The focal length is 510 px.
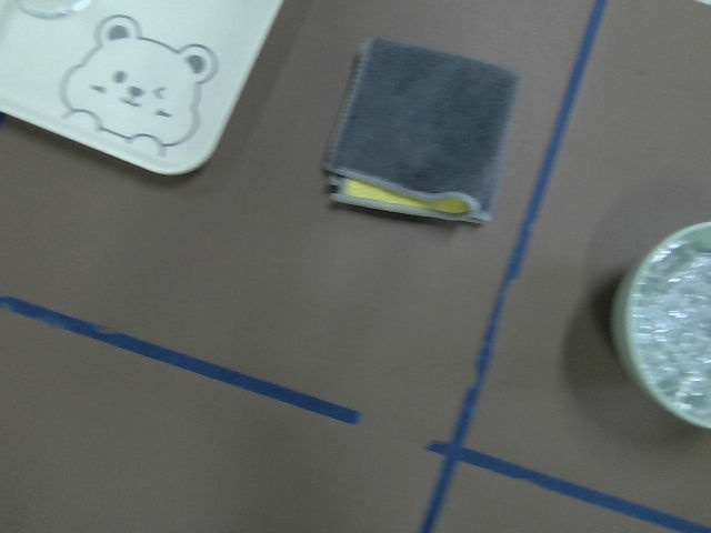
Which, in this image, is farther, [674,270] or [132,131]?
[132,131]

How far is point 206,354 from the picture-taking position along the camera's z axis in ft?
1.192

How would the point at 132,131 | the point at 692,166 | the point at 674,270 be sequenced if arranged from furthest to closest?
the point at 692,166
the point at 132,131
the point at 674,270

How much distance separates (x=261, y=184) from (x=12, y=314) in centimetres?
19.6

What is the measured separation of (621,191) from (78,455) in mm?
440

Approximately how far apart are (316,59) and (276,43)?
0.033m

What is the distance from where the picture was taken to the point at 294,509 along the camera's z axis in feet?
1.166

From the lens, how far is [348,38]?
0.397 m

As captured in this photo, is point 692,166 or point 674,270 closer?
point 674,270

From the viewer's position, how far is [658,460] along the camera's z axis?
0.375m

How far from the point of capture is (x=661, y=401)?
32.3 cm

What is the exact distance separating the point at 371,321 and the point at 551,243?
0.488ft

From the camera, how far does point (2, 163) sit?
36.9cm

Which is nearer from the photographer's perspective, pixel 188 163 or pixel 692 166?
pixel 188 163

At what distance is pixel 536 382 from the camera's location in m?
0.376

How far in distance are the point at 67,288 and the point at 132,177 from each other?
0.299 ft

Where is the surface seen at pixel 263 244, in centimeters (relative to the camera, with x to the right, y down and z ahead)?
(-6.8, -1.5, 37.5)

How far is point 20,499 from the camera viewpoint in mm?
345

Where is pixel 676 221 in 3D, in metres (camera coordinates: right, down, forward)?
(0.247, -0.034, 0.397)

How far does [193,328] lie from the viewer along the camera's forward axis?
36.5 centimetres

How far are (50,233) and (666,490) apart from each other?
0.482 metres

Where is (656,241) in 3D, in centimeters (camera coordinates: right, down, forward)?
(23.0, -1.8, 39.4)

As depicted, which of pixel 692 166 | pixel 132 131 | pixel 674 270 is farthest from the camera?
pixel 692 166
